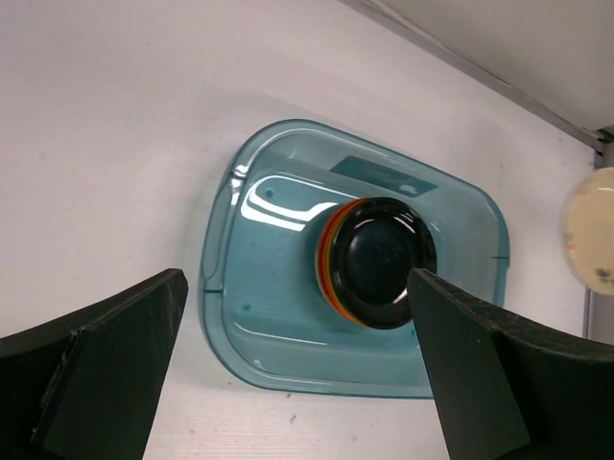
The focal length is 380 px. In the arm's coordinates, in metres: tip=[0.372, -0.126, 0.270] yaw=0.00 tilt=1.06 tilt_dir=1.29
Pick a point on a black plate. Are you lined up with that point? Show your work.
Black plate: at (382, 240)
Spot straight below the gripper: (206, 276)
Error right in the picture ≈ 0.205 m
Error up in the picture ≈ 0.041 m
Picture right, in the arm's axes = (cos(yaw), sin(yaw)) = (cos(0.00), sin(0.00)) = (1.000, 0.000)
Picture up, in the arm's axes = (-sin(yaw), cos(yaw)) = (0.000, 1.000)
Move = error right · picture right + error up · picture up = 0.205 · (1.000, 0.000) + 0.041 · (0.000, 1.000) = (0.205, 0.041) m
New position = tip + move = (0.372, -0.126) + (0.205, 0.041) = (0.577, -0.085) m
Distance to move = √(0.205² + 0.041²) = 0.209 m
Lined up (within 0.02 m)? 0.209 ≥ 0.02, so no
